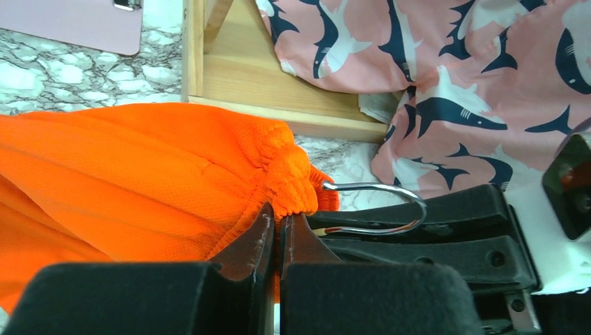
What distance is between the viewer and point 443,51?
1.244ft

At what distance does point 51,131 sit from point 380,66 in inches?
14.98

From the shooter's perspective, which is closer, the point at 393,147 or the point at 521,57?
the point at 521,57

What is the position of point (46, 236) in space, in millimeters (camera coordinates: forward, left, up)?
(179, 152, -39)

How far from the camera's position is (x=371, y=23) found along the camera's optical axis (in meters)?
0.422

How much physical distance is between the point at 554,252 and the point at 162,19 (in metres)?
0.442

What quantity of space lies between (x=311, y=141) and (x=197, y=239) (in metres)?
0.320

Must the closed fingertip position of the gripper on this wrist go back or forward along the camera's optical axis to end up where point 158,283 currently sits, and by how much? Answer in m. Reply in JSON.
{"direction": "back", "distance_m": 0.117}

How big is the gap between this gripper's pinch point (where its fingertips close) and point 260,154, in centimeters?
3.0

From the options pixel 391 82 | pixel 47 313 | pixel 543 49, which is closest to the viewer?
pixel 47 313

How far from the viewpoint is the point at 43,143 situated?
15.5cm

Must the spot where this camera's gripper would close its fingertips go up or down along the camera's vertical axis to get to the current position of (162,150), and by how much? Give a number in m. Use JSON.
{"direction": "up", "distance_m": 0.030}

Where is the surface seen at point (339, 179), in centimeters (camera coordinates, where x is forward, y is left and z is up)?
(47.7, -6.4, -1.4)

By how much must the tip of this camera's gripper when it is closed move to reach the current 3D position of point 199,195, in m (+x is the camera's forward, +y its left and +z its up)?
(0.006, 0.044, 0.006)

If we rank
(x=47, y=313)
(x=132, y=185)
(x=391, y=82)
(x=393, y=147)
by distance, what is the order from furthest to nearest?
(x=393, y=147), (x=391, y=82), (x=132, y=185), (x=47, y=313)

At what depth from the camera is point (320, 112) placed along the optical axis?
47.3 centimetres

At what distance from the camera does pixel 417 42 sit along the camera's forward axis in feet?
1.284

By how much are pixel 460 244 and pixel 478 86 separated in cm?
29.5

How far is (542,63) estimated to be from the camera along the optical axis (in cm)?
31.7

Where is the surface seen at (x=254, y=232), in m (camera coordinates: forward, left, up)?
(0.102, 0.015, -0.020)

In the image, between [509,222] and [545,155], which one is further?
[545,155]

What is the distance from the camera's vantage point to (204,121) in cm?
16.5

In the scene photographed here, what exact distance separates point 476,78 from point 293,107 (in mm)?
243

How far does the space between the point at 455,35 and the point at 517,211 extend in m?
0.307

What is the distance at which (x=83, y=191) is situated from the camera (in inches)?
6.10

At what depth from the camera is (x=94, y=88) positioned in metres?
0.329
